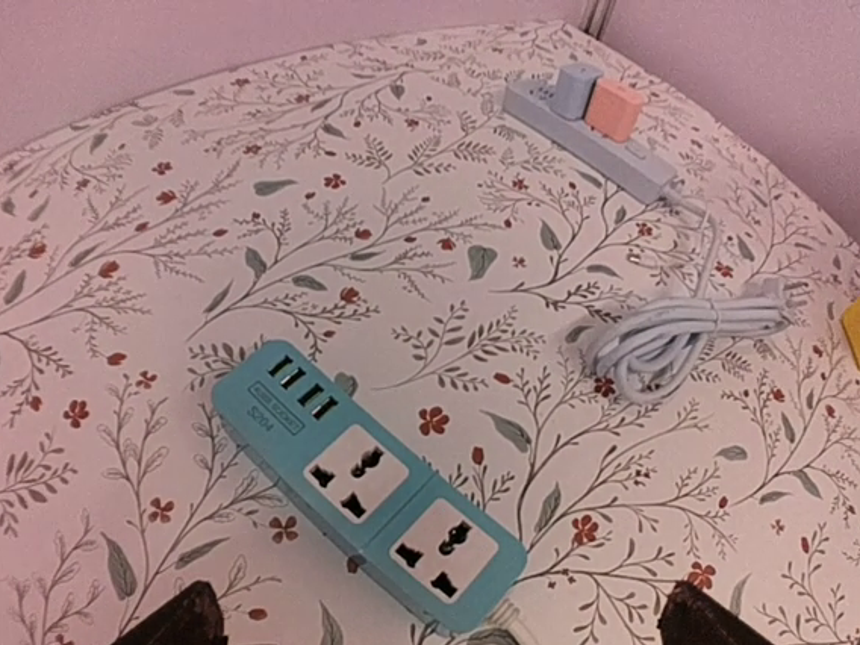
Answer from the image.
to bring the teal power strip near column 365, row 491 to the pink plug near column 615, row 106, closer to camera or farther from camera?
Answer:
farther
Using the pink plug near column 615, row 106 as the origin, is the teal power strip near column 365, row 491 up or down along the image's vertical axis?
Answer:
down
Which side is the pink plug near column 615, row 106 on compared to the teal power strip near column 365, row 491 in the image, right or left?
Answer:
right
